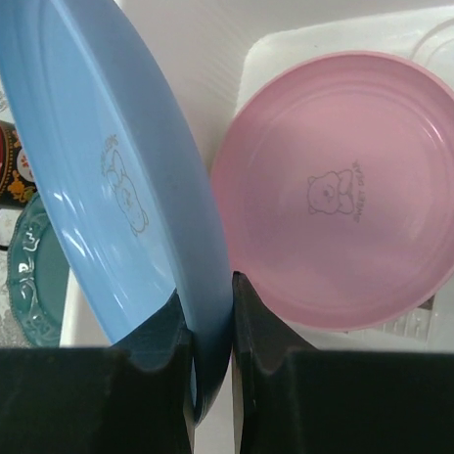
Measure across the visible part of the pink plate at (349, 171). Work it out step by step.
Real span ≈ 19.0 cm
Opposite edges: (320, 58), (385, 321)
Span in pixels = √((385 − 320)² + (321 − 58)²) = 271 px
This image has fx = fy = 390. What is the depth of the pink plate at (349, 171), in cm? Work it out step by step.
Depth = focal length × real span / span in pixels = 390 × 19.0 / 271 = 27.3 cm
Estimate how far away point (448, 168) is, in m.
0.239
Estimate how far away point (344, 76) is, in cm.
27.9
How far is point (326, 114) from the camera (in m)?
0.293
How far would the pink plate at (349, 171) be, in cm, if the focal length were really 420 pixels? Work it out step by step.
Depth = focal length × real span / span in pixels = 420 × 19.0 / 271 = 29.4 cm
